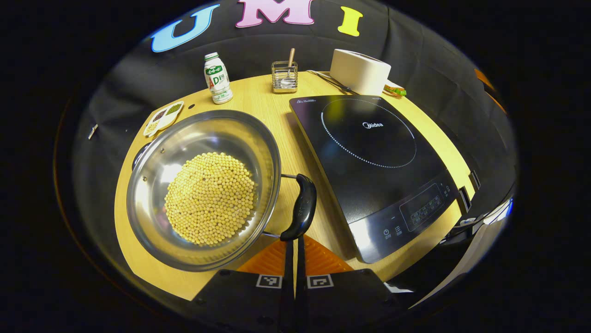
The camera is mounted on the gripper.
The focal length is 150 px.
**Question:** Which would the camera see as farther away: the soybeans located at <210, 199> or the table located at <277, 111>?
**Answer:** The table is further.

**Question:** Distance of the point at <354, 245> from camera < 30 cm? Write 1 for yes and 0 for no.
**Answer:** 1

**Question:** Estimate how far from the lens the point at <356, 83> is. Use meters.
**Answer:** The depth is 0.364 m.

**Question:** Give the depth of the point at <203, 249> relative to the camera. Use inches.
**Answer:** It's roughly 5.9 in from the lens.

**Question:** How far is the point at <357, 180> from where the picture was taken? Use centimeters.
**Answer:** The depth is 18.2 cm.

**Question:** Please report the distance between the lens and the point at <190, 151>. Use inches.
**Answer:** Roughly 9.1 in.

